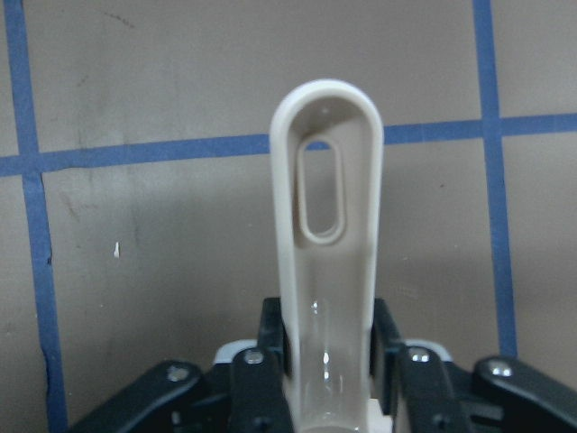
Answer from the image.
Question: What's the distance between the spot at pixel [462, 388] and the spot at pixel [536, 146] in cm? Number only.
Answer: 18

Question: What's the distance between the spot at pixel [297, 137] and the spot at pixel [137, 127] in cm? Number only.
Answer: 12

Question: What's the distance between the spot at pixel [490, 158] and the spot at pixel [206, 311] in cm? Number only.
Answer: 17

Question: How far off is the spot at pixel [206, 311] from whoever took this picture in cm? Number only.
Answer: 22

